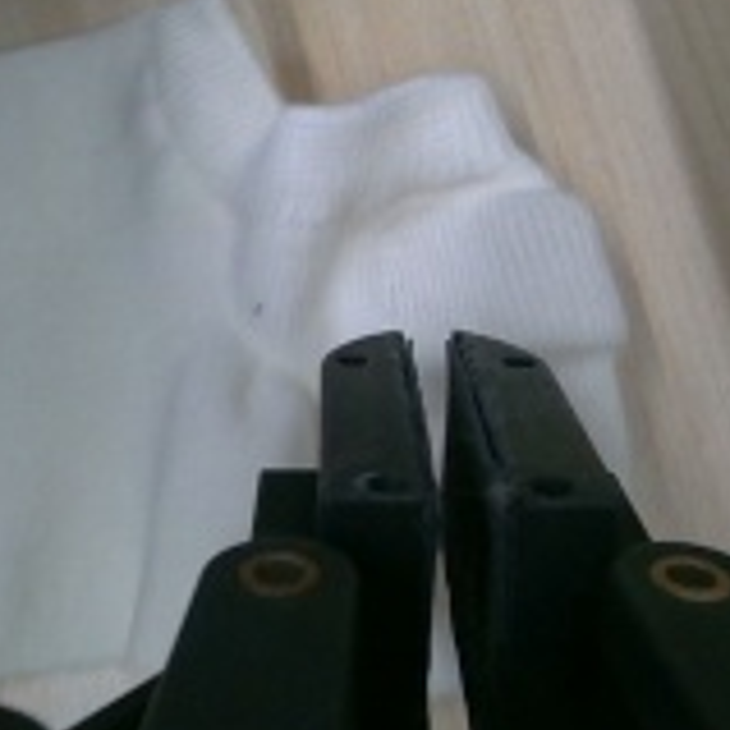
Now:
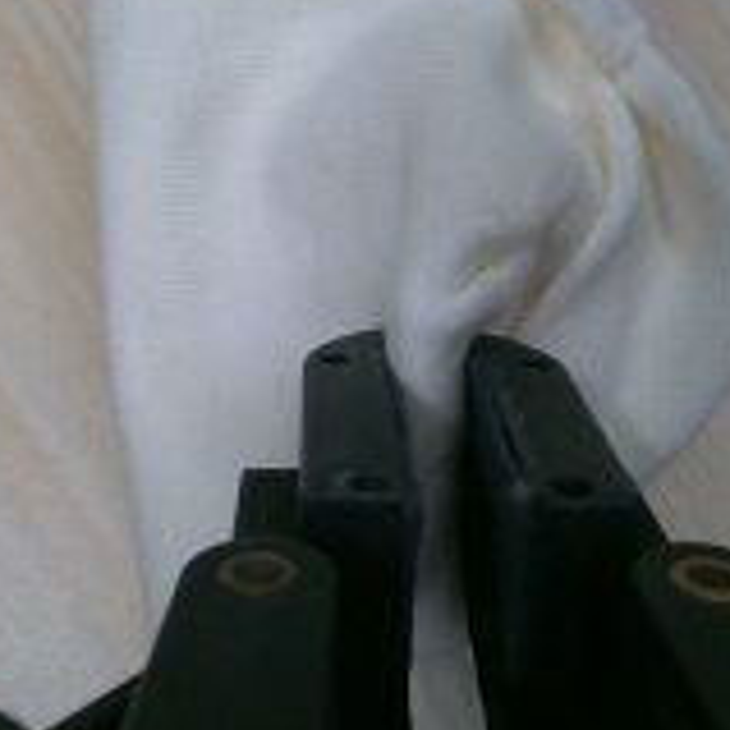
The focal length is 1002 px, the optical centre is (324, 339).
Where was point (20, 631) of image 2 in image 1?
out of view
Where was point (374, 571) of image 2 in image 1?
on the gripper
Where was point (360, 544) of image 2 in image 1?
on the gripper
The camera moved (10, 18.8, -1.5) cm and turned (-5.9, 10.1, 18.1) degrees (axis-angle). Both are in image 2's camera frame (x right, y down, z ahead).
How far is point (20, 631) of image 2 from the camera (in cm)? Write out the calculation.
Match in image 1: out of view, so can't triangulate
Depth ≈ 13.9 cm
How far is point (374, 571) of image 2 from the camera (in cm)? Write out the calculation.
Match in image 1: it moves with the camera, so can't triangulate
Depth ≈ 7.2 cm
